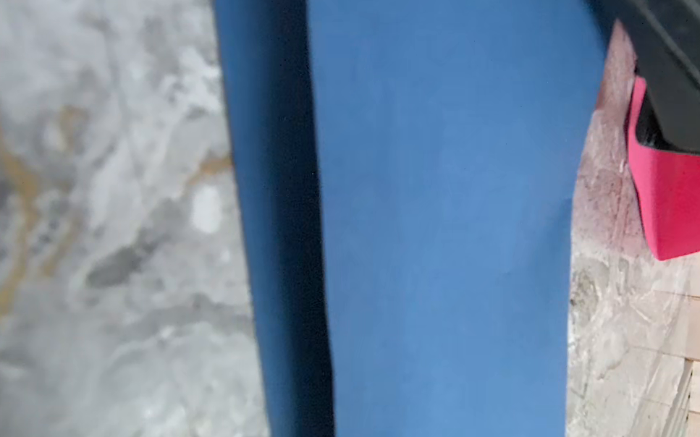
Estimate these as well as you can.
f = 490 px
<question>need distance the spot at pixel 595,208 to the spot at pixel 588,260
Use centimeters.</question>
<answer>About 1.9 cm apart.</answer>
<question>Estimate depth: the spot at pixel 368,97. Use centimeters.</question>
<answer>Roughly 7.4 cm from the viewpoint.</answer>
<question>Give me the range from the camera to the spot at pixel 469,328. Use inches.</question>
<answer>Approximately 4.0 in.</answer>
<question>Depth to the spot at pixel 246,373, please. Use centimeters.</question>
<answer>6.6 cm from the camera.</answer>
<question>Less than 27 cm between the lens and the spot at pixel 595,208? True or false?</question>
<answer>true</answer>
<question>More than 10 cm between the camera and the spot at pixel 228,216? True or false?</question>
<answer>false</answer>
